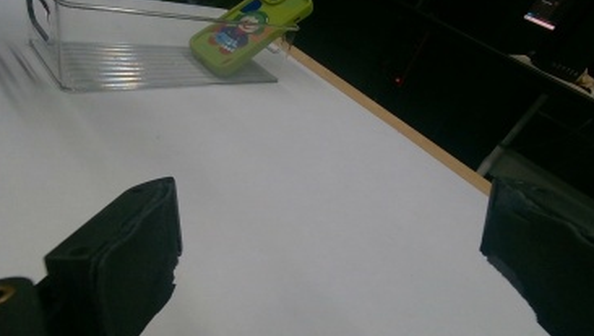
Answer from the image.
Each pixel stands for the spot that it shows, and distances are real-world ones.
dist point [348, 91] to point [516, 30]? Tell me briefly.
Answer:
Somewhere around 121.5 cm.
Pick the nearer of point [348, 91] and point [516, 30]. Answer in a sentence.
Answer:
Point [348, 91] is closer.
Estimate depth: point [219, 267]. Tell me briefly.
Answer:
Roughly 21.1 cm.
In this picture, how far from the camera is point [335, 104]? Tell me briefly.
Answer:
Somewhere near 47.1 cm.
Depth check: which is nearer the camera, point [357, 286] or point [567, 171]? Answer in a sentence.
Answer:
Point [357, 286] sits closer.
Does point [380, 21] fall at a range of less than 100 cm from the camera? Yes or no?
Answer:
No.
